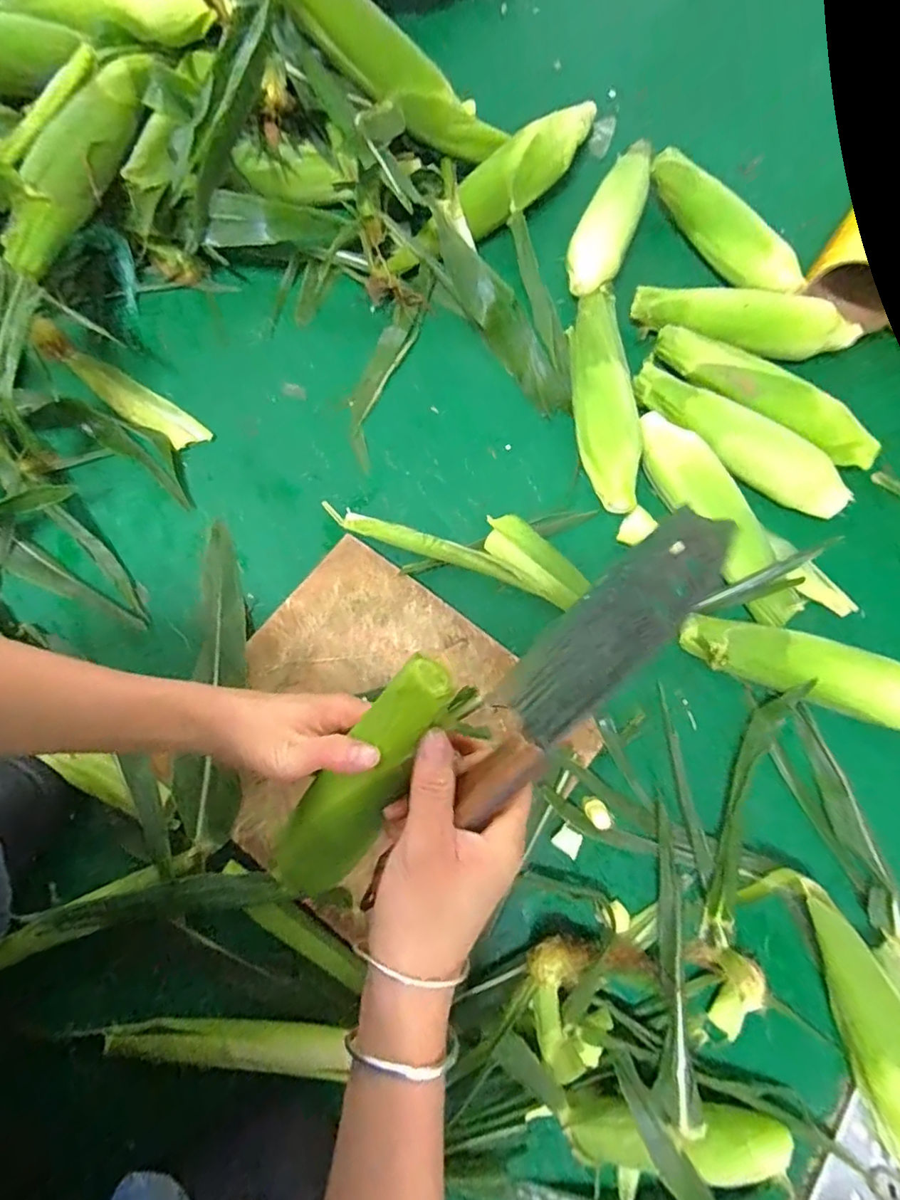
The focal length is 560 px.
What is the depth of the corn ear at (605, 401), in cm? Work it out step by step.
Endpoints: (594, 291), (622, 516)
Actual span ≈ 22.3 cm
Apparent span = √((622 − 594)² + (516 − 291)²) = 227 px
Depth = focal length × actual span / apparent span = 560 × 22.3 / 227 = 55.0 cm
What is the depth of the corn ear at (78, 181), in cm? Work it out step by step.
Endpoints: (145, 54), (15, 271)
Actual span ≈ 22.8 cm
Apparent span = √((145 − 15)² + (271 − 54)²) = 253 px
Depth = focal length × actual span / apparent span = 560 × 22.8 / 253 = 50.5 cm
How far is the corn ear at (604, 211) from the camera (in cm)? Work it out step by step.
Endpoints: (645, 141), (577, 299)
Actual span ≈ 19.0 cm
Apparent span = √((645 − 577)² + (299 − 141)²) = 172 px
Depth = focal length × actual span / apparent span = 560 × 19.0 / 172 = 61.9 cm
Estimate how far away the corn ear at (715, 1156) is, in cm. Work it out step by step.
Endpoints: (564, 1130), (793, 1153)
Actual span ≈ 16.6 cm
Apparent span = √((793 − 564)² + (1153 − 1130)²) = 230 px
Depth = focal length × actual span / apparent span = 560 × 16.6 / 230 = 40.4 cm
